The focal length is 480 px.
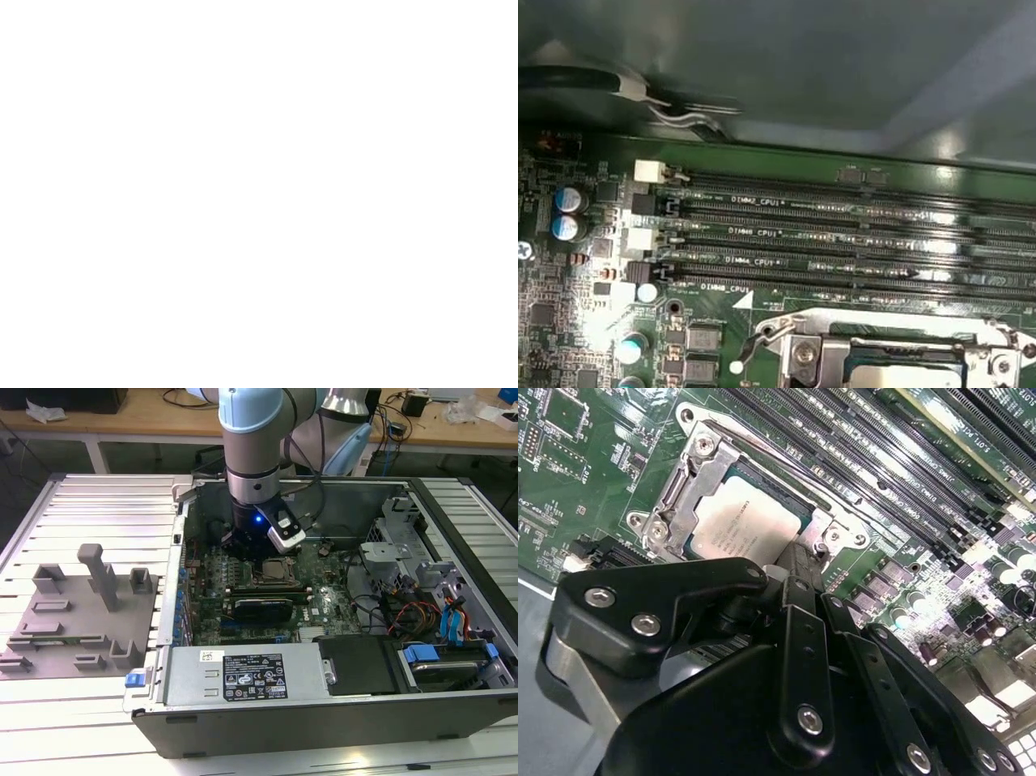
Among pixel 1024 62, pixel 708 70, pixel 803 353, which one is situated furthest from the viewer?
pixel 803 353

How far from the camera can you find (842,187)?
16.5 centimetres

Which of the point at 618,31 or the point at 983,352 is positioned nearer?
the point at 618,31

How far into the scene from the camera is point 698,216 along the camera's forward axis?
160 millimetres

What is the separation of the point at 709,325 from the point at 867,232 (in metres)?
0.063

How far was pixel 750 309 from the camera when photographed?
162 mm

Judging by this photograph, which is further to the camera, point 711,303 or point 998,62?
point 711,303

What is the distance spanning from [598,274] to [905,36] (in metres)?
0.126

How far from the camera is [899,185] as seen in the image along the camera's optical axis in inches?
6.54

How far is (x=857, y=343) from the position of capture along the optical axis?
159mm

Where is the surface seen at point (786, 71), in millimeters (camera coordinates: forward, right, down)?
(108, 2, -27)

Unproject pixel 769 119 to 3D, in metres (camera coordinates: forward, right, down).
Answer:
(0.153, -0.002, -0.023)

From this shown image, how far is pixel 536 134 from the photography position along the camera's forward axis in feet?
0.476

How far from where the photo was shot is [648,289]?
0.501ft

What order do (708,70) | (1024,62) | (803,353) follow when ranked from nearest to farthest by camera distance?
1. (1024,62)
2. (708,70)
3. (803,353)

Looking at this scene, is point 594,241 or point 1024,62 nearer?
point 1024,62

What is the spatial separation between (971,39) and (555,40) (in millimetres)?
79

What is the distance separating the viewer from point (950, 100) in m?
0.107

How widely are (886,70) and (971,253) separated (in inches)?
3.68

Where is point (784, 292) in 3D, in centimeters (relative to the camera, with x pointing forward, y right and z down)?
(16.3, 0.3, 3.4)

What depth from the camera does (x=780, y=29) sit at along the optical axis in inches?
3.42

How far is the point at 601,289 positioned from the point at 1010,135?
135 mm

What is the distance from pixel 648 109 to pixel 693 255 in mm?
50
